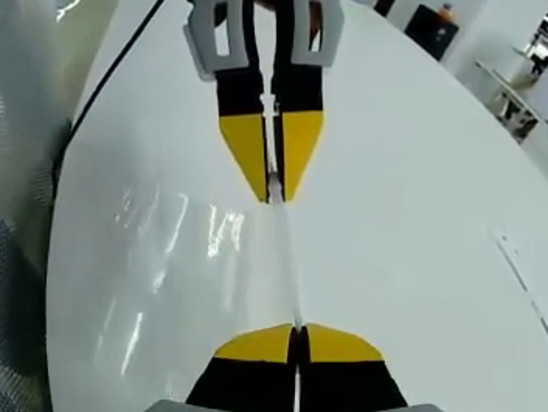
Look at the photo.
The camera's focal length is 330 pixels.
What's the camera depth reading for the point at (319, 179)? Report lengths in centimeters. 38.3
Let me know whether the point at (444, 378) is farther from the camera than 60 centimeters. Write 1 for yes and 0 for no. 0
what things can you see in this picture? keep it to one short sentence two grippers with yellow and black fingertips, a thin clear strand between them, a shiny white surface, a black cable and some blurry clutter in the background.
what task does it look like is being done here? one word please handover
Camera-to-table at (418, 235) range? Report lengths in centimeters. 38.4
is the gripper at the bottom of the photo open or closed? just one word closed
